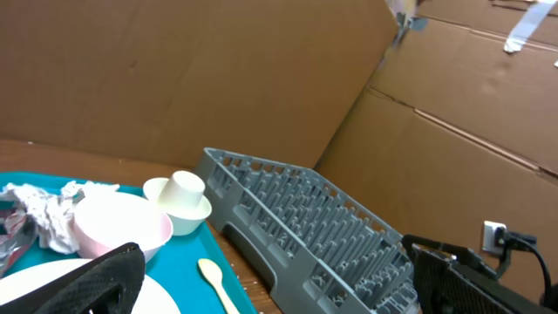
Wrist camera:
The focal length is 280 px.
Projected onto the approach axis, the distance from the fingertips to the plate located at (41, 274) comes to 12.5cm.
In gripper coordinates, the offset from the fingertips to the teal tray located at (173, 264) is 15.3cm to the left, 24.3cm down and 22.4cm forward.
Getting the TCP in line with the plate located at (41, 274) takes 23.3cm to the left and 15.1cm down.
